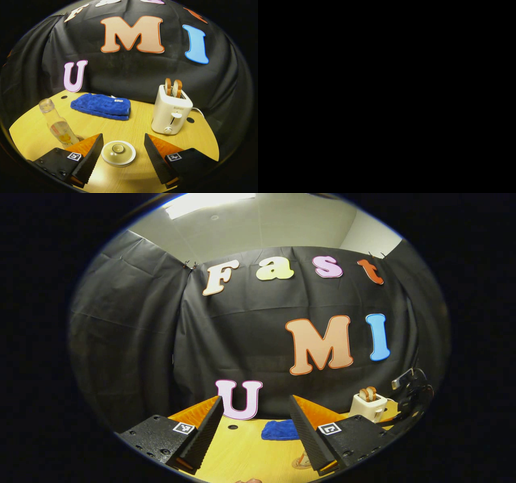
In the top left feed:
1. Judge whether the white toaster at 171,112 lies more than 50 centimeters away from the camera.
No
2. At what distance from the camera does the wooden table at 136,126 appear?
35.1 centimeters
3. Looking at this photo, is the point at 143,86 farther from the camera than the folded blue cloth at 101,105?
Yes
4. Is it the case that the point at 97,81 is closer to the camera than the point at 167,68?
No
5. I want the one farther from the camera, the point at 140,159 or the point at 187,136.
The point at 187,136
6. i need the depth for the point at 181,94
33.3 centimeters
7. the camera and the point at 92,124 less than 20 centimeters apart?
No
